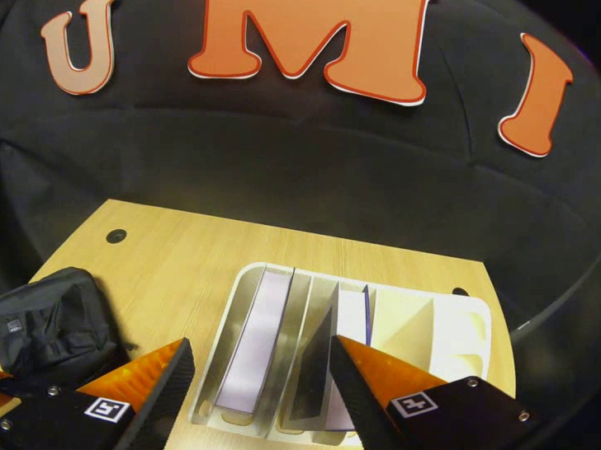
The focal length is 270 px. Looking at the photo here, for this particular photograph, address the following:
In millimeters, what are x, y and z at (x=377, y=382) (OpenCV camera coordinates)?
(37, 76, 93)

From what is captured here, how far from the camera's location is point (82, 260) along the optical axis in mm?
451

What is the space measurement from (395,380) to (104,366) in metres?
0.398

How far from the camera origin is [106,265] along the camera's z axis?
18.05 inches

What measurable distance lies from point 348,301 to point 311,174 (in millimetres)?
330

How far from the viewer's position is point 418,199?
19.39 inches

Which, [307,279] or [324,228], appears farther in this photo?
[324,228]

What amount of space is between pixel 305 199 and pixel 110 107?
0.472 m

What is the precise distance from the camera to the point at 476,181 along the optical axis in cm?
42.2

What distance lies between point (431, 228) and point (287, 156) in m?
0.365

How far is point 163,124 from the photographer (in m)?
0.424

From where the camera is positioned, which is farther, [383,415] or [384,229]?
[384,229]

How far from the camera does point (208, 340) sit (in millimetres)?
371

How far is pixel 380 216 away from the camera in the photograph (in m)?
0.554

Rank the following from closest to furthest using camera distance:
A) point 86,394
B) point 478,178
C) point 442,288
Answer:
point 86,394 < point 478,178 < point 442,288

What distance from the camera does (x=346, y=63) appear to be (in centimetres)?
30.1

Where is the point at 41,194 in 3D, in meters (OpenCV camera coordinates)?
(-0.843, -0.137, 0.561)

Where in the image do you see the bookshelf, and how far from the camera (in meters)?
(442, 336), 0.257 meters
